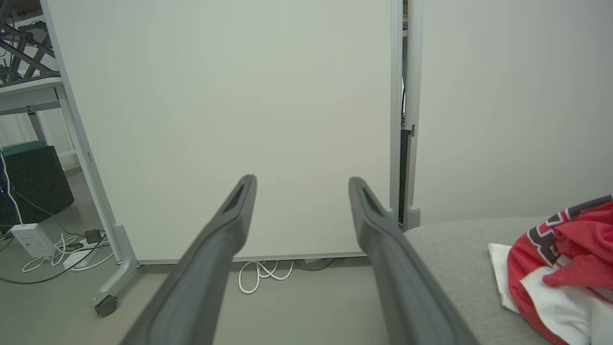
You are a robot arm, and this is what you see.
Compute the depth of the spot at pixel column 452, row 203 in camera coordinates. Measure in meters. 0.743 m
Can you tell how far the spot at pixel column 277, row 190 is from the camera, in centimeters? 76.2 cm
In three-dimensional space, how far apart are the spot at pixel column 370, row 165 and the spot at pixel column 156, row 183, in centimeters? 70.7 cm
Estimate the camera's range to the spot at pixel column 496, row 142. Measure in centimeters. 66.6 cm
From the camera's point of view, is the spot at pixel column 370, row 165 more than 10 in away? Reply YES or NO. YES
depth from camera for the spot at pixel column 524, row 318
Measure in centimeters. 24.6 cm
